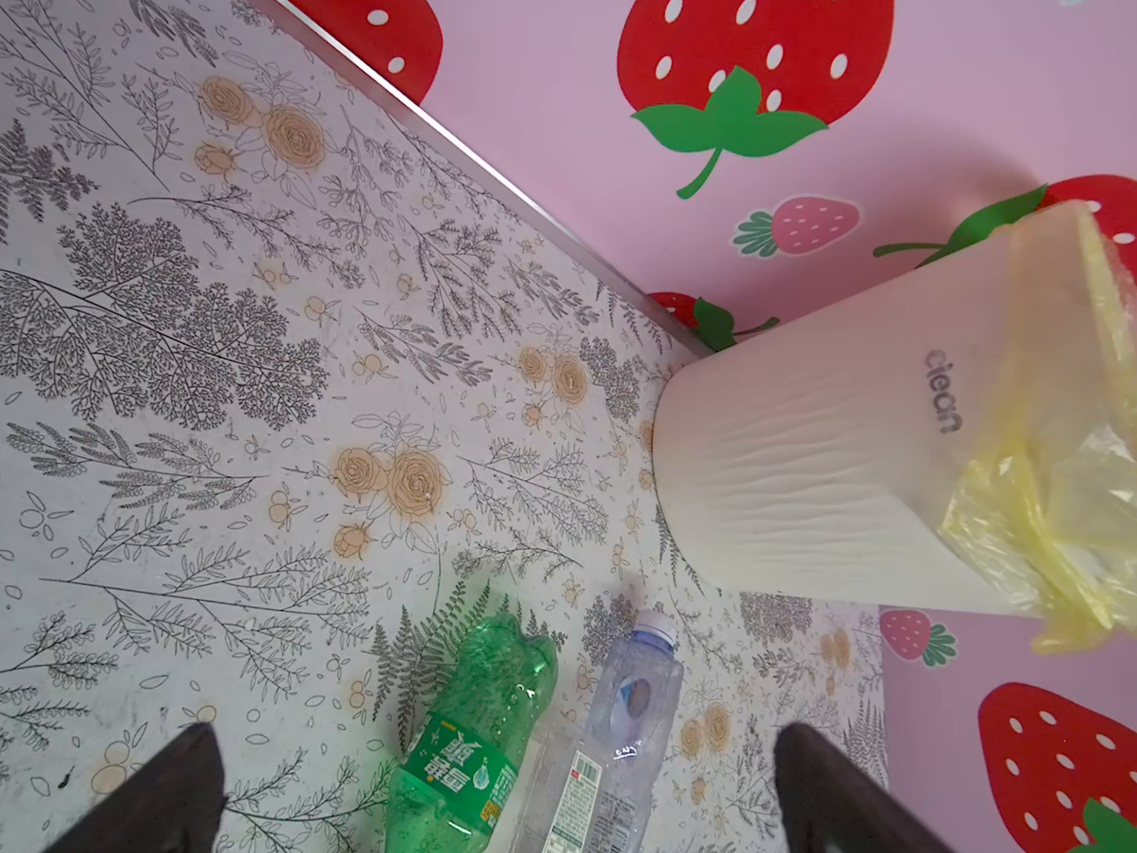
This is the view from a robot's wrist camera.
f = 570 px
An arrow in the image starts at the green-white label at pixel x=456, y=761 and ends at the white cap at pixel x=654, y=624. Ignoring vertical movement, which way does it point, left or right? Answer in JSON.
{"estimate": "right"}

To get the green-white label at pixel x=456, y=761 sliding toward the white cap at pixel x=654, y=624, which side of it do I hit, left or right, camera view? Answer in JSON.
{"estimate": "left"}

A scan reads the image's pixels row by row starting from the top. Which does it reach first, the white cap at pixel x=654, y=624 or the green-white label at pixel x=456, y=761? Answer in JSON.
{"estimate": "the white cap"}

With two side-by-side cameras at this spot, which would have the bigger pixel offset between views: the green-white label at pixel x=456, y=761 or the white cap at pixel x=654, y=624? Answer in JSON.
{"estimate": "the green-white label"}

